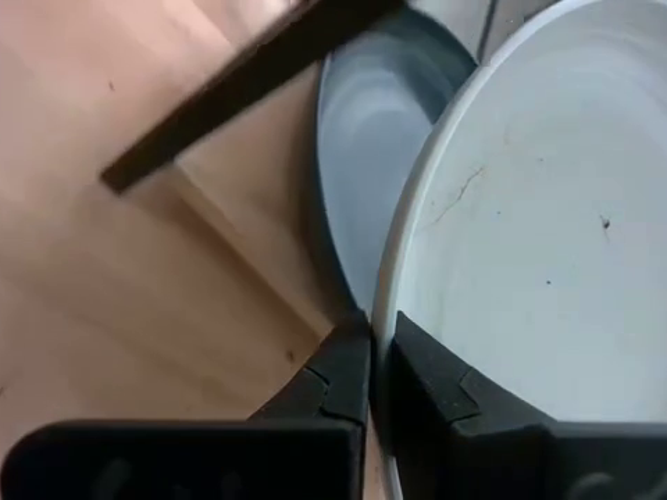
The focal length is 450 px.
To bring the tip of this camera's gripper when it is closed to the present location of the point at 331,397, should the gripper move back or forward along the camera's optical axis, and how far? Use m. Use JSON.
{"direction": "back", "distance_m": 0.046}

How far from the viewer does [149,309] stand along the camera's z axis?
18.4 cm

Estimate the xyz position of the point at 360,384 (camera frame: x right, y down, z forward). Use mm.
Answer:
(4, 20, 68)

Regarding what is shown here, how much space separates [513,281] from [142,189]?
0.15 m

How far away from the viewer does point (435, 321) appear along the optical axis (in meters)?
0.12

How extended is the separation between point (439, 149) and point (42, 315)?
5.72 inches

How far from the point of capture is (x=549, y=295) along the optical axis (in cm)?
14.6

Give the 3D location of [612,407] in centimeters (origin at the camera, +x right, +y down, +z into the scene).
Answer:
(10.0, 5.7, 15.9)

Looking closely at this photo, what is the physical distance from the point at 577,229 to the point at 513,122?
0.158 feet

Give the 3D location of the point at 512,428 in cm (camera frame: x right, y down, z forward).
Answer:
(2.3, 2.3, 5.6)

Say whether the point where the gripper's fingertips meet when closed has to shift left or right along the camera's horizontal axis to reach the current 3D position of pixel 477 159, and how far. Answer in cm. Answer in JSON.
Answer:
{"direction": "right", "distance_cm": 2.8}

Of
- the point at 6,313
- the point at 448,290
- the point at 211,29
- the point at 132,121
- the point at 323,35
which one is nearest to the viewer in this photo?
the point at 323,35

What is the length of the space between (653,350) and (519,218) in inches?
3.42

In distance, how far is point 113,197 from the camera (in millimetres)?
181

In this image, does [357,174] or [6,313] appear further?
[357,174]

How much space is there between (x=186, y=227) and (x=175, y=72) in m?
0.07

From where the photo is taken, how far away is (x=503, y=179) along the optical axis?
0.13m

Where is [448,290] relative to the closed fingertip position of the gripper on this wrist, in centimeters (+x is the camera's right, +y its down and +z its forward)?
(2.1, -0.9, 1.5)

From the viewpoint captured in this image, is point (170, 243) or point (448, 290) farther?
point (170, 243)

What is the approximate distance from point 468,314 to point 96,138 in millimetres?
156

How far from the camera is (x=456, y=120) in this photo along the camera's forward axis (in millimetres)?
101

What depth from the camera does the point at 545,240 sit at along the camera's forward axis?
5.59 inches

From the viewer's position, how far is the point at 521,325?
0.464ft

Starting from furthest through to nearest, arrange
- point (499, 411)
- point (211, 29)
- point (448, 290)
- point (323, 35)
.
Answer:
point (211, 29)
point (448, 290)
point (323, 35)
point (499, 411)

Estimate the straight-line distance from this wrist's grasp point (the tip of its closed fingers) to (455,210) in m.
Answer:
0.04

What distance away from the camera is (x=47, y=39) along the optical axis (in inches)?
6.74

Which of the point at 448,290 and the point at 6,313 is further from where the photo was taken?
the point at 6,313
